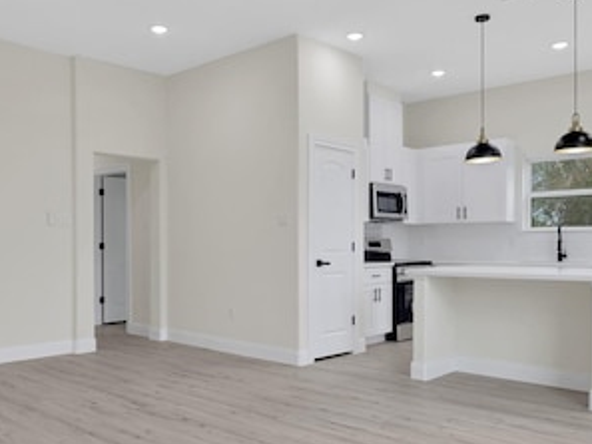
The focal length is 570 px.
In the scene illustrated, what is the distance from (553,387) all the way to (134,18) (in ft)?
15.4

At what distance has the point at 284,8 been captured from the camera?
16.1 feet

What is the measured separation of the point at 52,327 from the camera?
5745 millimetres

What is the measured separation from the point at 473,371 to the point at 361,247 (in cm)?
178

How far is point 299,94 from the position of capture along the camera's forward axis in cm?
547

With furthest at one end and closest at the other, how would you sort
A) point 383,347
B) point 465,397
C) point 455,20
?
point 383,347 → point 455,20 → point 465,397

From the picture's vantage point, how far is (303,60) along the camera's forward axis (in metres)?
5.53

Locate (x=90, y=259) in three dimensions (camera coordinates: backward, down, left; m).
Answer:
(-6.05, 0.42, 2.25)

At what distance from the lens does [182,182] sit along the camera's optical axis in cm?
658

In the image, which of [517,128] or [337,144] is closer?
[337,144]

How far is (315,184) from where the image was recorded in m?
5.61

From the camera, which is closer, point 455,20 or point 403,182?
point 455,20

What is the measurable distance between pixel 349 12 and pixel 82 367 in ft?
13.2

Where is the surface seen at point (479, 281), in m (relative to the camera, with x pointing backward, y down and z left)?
(-4.91, 0.52, -1.56)

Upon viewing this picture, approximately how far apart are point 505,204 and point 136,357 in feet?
15.1

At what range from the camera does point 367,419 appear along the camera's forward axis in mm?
3677

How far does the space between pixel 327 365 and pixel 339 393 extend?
39.8 inches

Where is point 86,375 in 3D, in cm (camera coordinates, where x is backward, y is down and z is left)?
(-486, 137, 186)

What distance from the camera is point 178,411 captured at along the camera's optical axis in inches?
150

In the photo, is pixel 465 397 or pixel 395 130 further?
pixel 395 130

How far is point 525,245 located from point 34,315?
18.8 feet

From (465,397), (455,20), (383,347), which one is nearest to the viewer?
(465,397)

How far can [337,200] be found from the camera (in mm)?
5871
